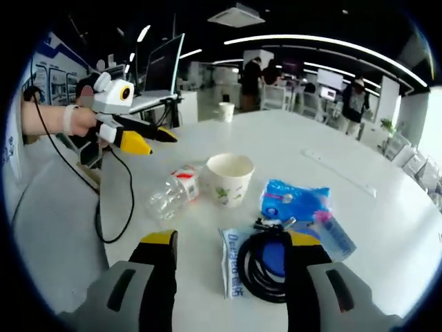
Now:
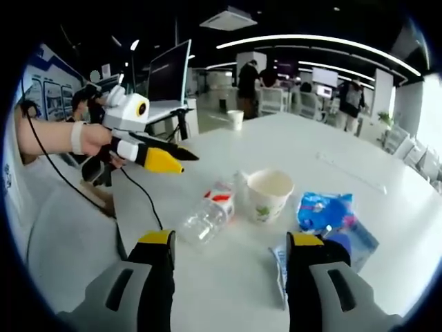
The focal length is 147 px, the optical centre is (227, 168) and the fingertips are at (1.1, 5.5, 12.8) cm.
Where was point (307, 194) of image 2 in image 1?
[274, 181]
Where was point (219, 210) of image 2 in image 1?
[180, 188]
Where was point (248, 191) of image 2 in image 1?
[208, 172]
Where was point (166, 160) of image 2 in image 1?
[138, 142]
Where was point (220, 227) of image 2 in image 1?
[180, 204]
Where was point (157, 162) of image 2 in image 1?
[130, 145]
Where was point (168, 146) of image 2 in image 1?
[149, 129]
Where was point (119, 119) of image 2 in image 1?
[103, 103]
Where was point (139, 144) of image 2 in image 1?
[117, 128]
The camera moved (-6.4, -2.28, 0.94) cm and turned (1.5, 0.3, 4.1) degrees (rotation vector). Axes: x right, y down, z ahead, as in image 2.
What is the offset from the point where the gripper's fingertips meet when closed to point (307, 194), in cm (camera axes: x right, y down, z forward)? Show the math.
In image 1: (274, 181)
Lens distortion: too large to triangulate
Estimated depth ≈ 23.2 cm
Right of the camera ≈ 14.3 cm
Down from the camera ≈ 4.5 cm
From the fingertips = (right, down, depth) - fingertips = (14.3, 4.5, 23.2) - (1.1, 5.5, 12.8) = (13.2, -1.0, 10.4) cm
If I closed now, would that point be between the fingertips? no
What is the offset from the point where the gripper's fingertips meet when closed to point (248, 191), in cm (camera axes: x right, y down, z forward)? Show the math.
In image 1: (208, 172)
Lens distortion: small
Without the rotation = (208, 172) rotated by (-1.5, -0.3, -4.1) degrees = (208, 177)
Disparity in x = 208 - 248 = -40 px
Pixels from centre = 208 - 227 = -19 px
Depth = (focal length * move right - pixels from centre * move ahead) / disparity = (147 * (-6.4) - (-19) * 0.94) / (-40) = (-940.8 - (-17.86)) / (-40) = -922.94 / (-40) = 23.1 cm
Right of the camera = (x - centre x) * depth / focal length = (248 - 227) * 23.1 / 147 = 3.3 cm
Down from the camera = (y - centre y) * depth / focal length = (191 - 168) * 23.1 / 147 = 3.6 cm
From the fingertips = (right, down, depth) - fingertips = (3.3, 3.6, 23.1) - (1.1, 5.5, 12.8) = (2.2, -1.9, 10.3) cm
If I closed now, would that point be between the fingertips? no
